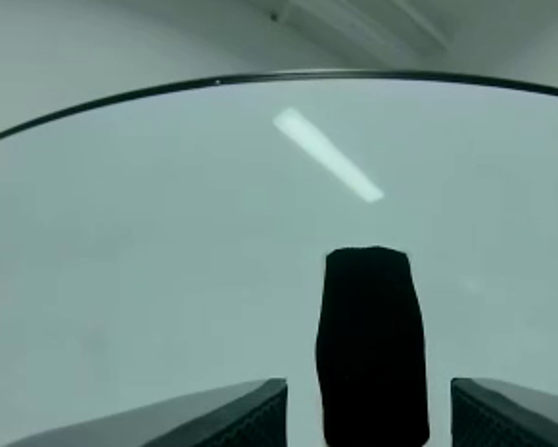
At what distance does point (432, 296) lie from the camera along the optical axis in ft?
0.53

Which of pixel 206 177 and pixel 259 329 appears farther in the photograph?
pixel 206 177

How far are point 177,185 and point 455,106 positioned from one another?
0.893 ft

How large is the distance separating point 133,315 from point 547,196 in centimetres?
33.8

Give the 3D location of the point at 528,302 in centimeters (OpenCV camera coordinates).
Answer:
(16.3, 5.3, 14.1)

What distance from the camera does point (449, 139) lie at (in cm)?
22.4

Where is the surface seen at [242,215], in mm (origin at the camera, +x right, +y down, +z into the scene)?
(-27, -6, 221)

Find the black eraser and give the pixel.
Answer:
(376,352)

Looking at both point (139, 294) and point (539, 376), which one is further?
point (139, 294)

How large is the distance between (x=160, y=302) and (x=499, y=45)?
210.1cm

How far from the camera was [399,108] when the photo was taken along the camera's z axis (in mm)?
254

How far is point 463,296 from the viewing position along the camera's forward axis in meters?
0.16

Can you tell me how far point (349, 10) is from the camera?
157.3 cm

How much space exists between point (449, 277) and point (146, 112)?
1.124ft

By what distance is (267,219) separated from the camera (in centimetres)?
21.5

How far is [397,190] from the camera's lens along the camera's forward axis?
8.12 inches

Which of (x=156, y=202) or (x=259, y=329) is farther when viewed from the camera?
(x=156, y=202)

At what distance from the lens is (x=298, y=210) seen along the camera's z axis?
0.703 feet
